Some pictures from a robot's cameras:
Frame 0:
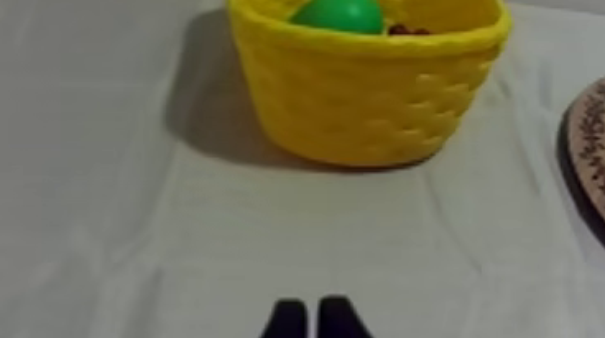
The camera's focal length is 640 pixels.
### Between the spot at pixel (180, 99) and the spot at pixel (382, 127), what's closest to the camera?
The spot at pixel (382, 127)

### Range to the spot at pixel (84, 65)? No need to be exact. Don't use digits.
Fifty-two centimetres

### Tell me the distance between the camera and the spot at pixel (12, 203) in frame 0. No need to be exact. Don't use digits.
Thirty-nine centimetres

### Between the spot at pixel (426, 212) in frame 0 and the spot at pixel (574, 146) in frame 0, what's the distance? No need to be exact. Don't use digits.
Fourteen centimetres

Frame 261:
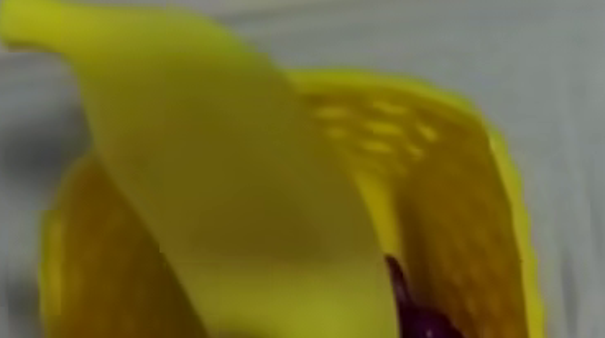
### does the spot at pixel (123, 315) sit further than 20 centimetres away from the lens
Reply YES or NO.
YES

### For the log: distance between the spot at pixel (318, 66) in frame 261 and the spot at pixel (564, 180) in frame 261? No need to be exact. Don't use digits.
Fifteen centimetres

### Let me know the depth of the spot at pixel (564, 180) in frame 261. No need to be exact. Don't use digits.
Thirty-one centimetres

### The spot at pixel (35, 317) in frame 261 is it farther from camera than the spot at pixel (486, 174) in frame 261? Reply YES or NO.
YES

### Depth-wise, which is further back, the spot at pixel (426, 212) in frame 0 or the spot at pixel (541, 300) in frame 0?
The spot at pixel (426, 212) in frame 0

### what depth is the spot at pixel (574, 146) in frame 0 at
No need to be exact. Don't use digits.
Forty-five centimetres

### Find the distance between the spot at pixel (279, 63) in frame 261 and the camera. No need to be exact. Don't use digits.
Thirty-five centimetres

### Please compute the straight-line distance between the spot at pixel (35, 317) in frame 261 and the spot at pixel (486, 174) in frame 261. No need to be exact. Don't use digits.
Twenty-six centimetres

